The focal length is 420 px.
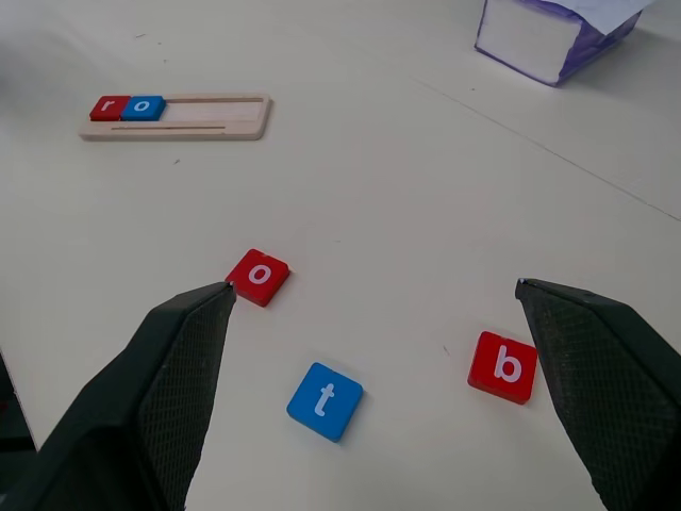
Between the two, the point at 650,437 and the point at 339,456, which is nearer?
the point at 650,437

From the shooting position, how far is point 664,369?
0.062 meters

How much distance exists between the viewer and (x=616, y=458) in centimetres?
6.8

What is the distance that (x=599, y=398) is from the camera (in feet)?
0.236

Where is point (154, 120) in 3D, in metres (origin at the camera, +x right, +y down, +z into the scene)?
(-0.165, -0.123, 0.383)

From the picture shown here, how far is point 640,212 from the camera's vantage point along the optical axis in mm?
304

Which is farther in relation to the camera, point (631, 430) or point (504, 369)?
point (504, 369)

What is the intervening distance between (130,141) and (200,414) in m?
0.364

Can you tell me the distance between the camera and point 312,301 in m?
0.274

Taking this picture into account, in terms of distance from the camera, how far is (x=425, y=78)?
410mm

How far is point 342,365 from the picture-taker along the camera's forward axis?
24.6 cm

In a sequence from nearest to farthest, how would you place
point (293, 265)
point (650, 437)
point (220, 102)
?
point (650, 437) → point (293, 265) → point (220, 102)

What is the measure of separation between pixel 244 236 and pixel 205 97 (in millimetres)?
173

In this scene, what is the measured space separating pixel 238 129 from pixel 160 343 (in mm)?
328

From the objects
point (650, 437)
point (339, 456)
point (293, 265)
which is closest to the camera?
point (650, 437)

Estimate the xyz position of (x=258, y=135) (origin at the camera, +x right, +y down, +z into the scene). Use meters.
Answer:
(-0.067, -0.104, 0.365)

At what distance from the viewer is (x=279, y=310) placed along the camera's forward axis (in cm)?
27.2

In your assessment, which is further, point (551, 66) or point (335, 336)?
point (551, 66)

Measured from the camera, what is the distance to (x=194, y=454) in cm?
7.4

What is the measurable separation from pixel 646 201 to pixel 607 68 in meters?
0.171

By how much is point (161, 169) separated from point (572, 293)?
34.1 cm

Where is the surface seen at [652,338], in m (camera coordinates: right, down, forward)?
(0.052, 0.014, 0.068)

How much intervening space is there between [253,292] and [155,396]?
0.670 feet
